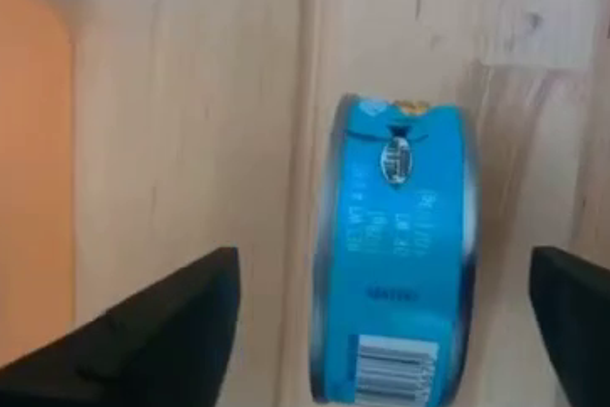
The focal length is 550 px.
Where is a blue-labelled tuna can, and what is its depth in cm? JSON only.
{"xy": [399, 197], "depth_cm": 11.5}
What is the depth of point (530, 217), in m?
0.19
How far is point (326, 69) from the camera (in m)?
0.20
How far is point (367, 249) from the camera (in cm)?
11.2
